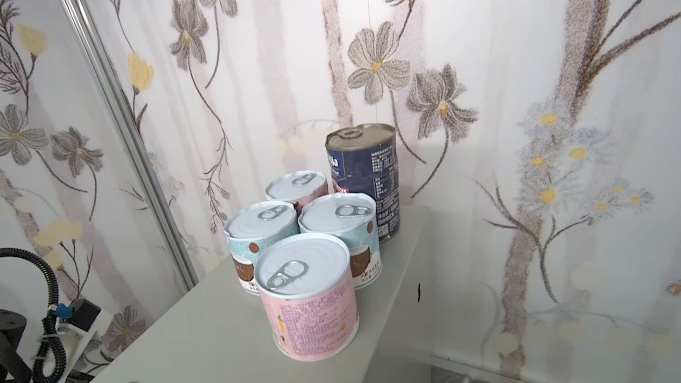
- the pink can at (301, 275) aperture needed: 0.067 meters
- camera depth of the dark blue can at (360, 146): 0.301 meters
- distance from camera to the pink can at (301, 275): 0.234 meters
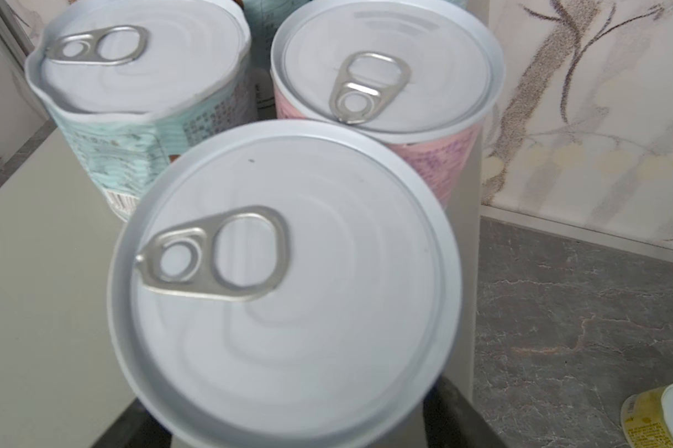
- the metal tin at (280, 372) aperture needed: 0.075 meters
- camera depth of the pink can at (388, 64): 0.127 meters
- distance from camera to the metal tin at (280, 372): 0.073 meters
